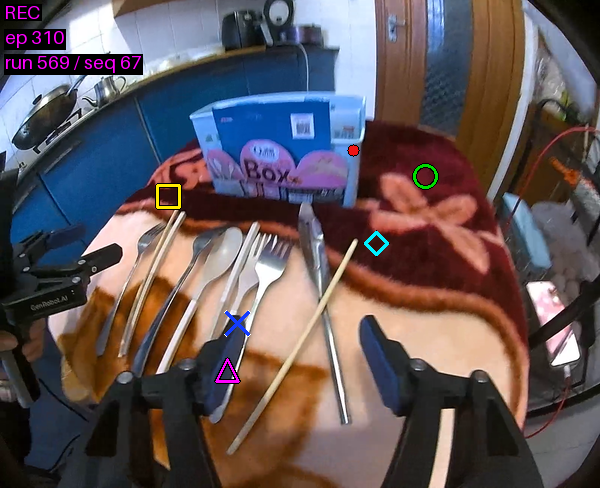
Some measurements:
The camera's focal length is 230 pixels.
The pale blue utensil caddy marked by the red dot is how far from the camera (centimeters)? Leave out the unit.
19.7

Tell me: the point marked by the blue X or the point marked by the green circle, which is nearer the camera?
point marked by the blue X

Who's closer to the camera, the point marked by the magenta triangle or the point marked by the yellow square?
point marked by the magenta triangle

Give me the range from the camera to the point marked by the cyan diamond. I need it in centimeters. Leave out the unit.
20.7

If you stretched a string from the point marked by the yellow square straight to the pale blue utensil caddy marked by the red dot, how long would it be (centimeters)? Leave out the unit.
26.6

